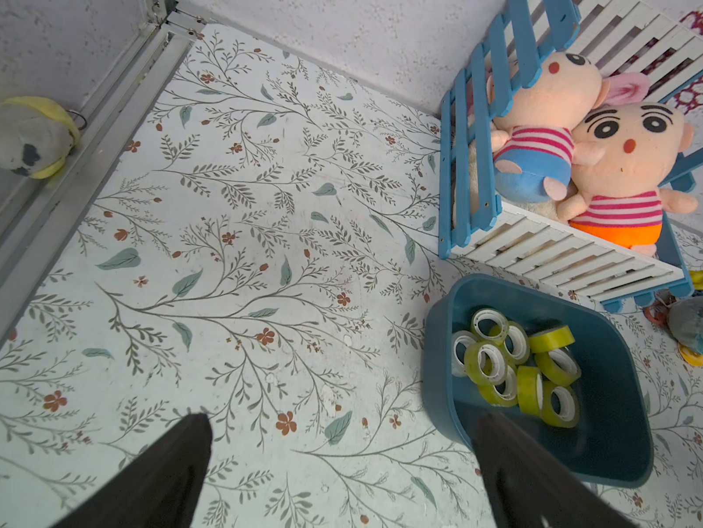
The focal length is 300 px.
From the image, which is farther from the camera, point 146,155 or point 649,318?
point 649,318

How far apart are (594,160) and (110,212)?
0.530 metres

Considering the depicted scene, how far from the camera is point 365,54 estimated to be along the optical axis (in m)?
0.457

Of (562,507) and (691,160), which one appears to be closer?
(562,507)

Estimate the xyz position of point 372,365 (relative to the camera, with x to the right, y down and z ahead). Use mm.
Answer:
(22, 100, 312)

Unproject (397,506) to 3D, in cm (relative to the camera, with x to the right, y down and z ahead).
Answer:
(4.2, 20.7, 27.1)

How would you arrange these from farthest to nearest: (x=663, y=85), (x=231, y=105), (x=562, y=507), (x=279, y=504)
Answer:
(x=663, y=85)
(x=231, y=105)
(x=279, y=504)
(x=562, y=507)

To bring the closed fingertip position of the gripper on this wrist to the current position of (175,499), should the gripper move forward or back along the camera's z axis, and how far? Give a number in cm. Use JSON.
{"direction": "back", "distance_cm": 1.7}

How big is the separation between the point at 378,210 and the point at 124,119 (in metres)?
0.314

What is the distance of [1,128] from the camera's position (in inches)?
10.20

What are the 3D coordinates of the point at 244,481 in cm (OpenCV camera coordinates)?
(-8.7, 16.7, 24.4)

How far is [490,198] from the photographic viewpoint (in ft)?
1.073

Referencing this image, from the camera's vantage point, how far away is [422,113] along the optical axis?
1.588 ft

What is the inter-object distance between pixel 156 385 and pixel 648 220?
55.5 cm

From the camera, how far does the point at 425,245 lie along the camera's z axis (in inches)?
15.42

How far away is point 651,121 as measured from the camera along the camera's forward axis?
0.331m

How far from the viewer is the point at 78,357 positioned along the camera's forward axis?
24.1 centimetres

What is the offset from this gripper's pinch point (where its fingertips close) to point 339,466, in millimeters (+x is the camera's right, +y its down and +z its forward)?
(-11, 121, 172)

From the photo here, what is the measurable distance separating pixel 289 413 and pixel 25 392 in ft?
0.654

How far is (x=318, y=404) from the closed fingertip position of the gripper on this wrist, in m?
0.203

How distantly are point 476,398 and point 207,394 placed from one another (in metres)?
0.279

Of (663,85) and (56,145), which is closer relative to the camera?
(56,145)

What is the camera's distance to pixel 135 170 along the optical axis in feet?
1.016

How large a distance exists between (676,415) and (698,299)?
0.165m

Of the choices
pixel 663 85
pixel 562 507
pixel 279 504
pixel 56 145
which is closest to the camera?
pixel 562 507

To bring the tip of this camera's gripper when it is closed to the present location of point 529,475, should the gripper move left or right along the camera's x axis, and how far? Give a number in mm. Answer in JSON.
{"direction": "right", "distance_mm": 43}

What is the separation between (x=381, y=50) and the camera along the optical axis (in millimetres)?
450
